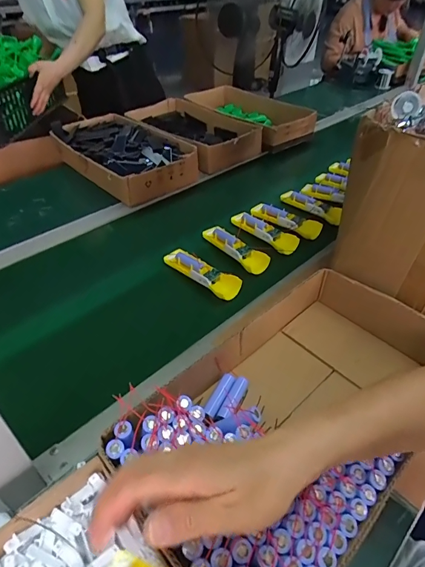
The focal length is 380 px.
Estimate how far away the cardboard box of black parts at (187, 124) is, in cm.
113.4
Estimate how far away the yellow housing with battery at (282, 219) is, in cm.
82.3
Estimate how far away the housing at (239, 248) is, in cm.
75.3
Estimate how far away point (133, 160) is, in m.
0.935
